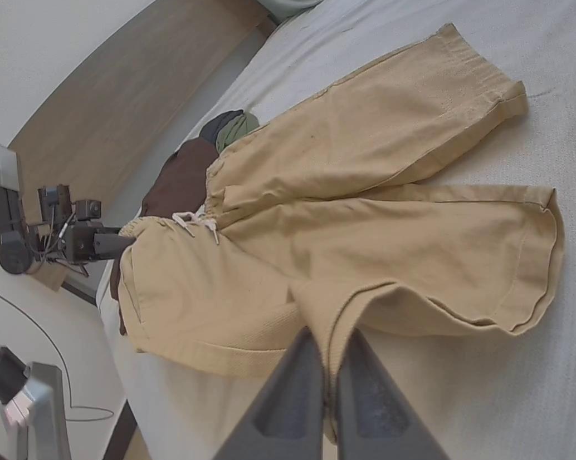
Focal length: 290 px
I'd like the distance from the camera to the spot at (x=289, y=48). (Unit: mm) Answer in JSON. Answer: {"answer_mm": 778}
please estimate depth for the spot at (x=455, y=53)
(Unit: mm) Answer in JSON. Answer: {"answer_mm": 250}
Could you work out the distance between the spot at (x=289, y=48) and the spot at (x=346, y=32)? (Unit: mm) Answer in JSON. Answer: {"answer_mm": 296}
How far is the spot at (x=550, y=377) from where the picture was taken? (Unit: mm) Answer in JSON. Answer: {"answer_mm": 103}
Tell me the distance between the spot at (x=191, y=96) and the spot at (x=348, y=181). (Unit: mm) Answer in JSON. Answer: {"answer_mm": 1034}
